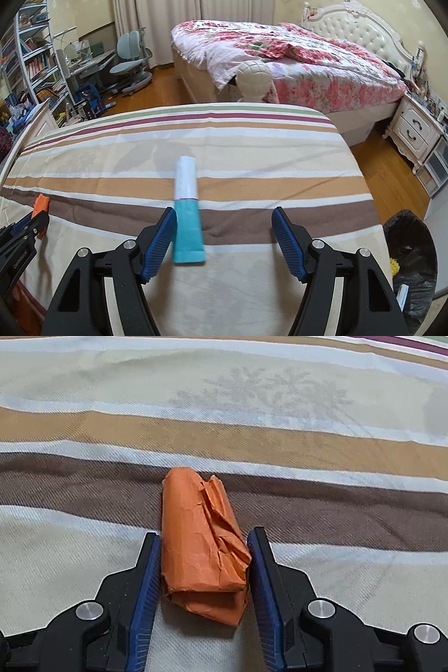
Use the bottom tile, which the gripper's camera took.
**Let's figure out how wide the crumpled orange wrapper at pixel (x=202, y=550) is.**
2.7 centimetres

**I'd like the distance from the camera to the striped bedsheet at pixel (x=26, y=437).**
15.8 centimetres

